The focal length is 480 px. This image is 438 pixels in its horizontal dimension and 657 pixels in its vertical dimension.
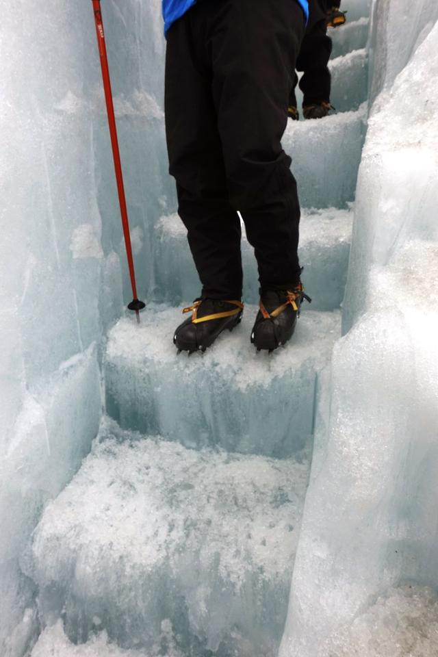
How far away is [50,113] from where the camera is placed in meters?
1.08

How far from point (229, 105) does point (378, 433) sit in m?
0.71

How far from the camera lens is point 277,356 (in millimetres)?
1196

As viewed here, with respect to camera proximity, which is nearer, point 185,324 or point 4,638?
point 4,638

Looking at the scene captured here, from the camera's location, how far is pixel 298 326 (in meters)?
1.31

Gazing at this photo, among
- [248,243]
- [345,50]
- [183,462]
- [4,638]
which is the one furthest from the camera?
[345,50]

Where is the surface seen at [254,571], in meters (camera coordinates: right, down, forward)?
(0.07, 0.47, 0.93)

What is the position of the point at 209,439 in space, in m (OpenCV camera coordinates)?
(-0.02, 0.29, 1.26)

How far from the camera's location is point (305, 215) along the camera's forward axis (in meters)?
1.69

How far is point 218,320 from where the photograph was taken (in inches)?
49.9

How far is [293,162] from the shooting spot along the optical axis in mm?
1714

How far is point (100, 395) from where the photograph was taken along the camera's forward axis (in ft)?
4.34

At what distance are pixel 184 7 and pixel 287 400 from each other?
0.91 m

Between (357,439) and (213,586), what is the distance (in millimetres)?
451

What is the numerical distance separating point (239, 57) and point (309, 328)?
2.22ft

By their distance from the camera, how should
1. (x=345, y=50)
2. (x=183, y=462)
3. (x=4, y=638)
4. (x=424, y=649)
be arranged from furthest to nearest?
(x=345, y=50), (x=183, y=462), (x=4, y=638), (x=424, y=649)

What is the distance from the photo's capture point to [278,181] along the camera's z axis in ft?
3.44

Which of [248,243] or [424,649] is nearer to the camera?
[424,649]

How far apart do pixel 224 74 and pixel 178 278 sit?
75 cm

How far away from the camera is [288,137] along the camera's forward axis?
5.55 ft

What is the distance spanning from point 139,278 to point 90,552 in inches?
33.6

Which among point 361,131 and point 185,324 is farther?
point 361,131

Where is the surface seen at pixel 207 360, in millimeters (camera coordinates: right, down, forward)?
(-31, 81, 1221)
